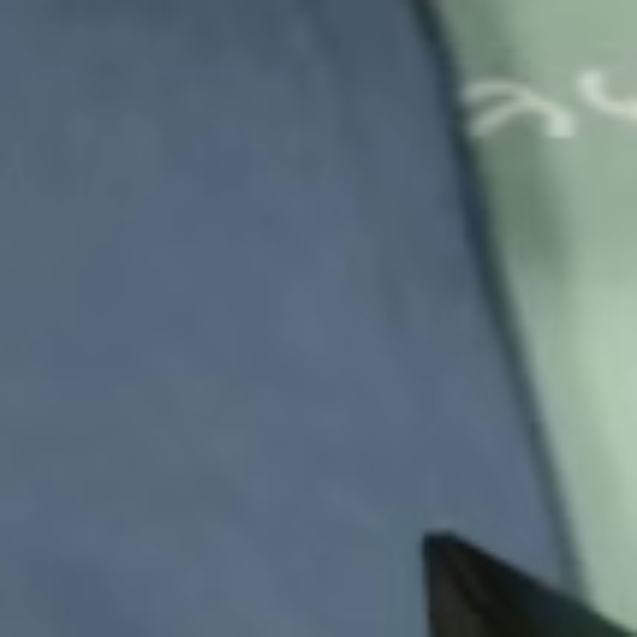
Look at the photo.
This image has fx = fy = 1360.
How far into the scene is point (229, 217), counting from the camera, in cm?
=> approx. 22.2 centimeters
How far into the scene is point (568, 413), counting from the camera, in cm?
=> approx. 20.4 centimeters
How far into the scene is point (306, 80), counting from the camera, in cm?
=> approx. 20.3 centimeters
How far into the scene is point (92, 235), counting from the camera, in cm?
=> approx. 24.0 centimeters
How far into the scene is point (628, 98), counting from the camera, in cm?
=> approx. 17.9 centimeters
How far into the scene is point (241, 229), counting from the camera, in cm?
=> approx. 22.2 centimeters
